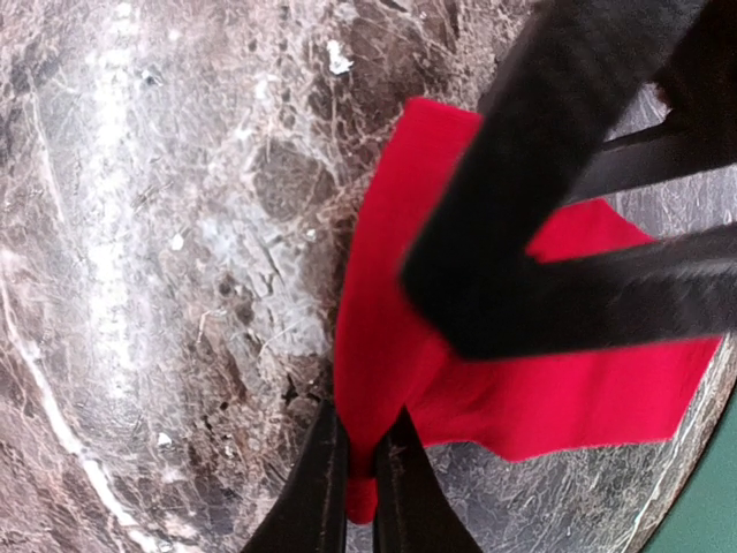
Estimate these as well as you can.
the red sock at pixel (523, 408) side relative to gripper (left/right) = right
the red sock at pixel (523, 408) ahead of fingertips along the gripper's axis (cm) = 1.3
